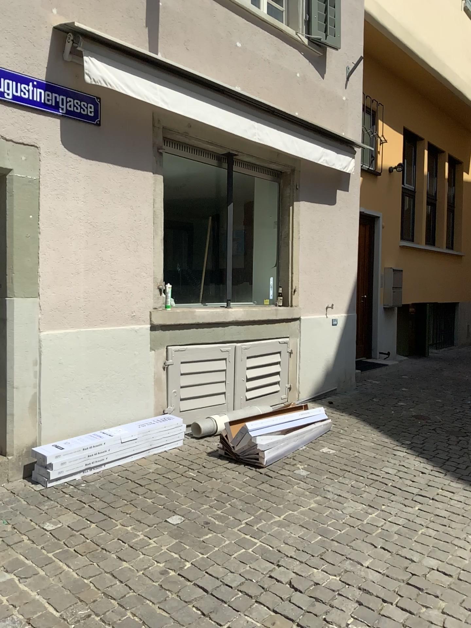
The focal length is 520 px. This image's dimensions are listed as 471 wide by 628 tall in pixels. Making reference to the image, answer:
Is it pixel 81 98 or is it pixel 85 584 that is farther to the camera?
pixel 81 98

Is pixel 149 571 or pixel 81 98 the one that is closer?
pixel 149 571

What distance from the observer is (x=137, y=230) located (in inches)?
167

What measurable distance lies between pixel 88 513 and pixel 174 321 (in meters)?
1.90

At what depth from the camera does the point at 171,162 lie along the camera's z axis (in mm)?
4801

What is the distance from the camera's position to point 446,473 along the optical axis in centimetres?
399

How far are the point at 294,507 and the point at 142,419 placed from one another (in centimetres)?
158

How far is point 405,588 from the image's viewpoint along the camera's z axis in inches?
99.5

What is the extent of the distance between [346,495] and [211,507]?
926 millimetres

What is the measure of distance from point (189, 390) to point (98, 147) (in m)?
2.23

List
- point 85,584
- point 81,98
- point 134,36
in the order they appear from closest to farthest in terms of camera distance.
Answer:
point 85,584, point 81,98, point 134,36

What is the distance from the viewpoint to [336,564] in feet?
8.89

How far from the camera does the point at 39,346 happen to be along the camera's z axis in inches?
145

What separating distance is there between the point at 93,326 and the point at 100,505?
4.44ft

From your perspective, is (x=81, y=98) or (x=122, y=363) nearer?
(x=81, y=98)

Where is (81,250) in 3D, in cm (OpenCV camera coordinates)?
(-116, -46, 389)

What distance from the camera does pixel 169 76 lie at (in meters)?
4.21

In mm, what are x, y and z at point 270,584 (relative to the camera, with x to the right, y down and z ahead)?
(161, 1309, 2523)

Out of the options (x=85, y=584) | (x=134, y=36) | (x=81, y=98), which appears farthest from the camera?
(x=134, y=36)

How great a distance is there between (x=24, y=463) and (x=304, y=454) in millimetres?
2127

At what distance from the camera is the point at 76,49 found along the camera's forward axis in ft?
12.3

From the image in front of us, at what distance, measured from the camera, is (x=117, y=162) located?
13.5 feet

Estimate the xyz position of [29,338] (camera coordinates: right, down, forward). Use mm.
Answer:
(-1434, 183, 3627)
